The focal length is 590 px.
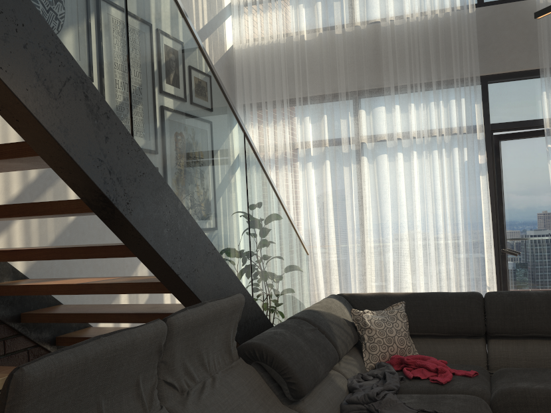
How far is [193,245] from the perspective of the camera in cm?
241

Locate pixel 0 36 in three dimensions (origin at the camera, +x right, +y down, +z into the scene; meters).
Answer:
(-0.69, -0.43, 1.51)

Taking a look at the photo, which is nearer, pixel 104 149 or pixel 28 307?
pixel 104 149

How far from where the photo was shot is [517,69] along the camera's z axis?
5122mm

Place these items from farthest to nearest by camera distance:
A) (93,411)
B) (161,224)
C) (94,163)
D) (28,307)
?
(28,307)
(161,224)
(94,163)
(93,411)

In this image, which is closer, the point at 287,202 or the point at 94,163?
the point at 94,163

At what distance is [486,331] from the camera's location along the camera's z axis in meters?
3.49

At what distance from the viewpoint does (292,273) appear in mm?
3727

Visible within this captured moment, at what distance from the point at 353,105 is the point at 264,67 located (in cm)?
99

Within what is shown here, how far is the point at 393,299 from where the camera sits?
12.4 ft

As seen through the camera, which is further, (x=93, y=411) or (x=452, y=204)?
(x=452, y=204)

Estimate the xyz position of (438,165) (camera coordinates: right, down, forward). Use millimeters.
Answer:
(1476, -376, 5301)

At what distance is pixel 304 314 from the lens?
3214mm

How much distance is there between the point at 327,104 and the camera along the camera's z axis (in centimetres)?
551

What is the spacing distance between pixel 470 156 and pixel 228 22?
8.96ft

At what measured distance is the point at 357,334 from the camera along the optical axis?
3.49m

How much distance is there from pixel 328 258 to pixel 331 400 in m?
2.96

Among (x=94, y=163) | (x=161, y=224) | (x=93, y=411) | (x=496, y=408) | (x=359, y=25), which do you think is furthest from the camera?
(x=359, y=25)

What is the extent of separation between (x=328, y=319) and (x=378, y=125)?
2697 mm

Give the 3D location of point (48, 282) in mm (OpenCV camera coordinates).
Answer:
(-1084, 364, 2849)

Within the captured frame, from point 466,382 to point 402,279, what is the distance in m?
2.46

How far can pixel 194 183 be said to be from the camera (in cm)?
255

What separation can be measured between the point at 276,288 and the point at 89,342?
1953mm
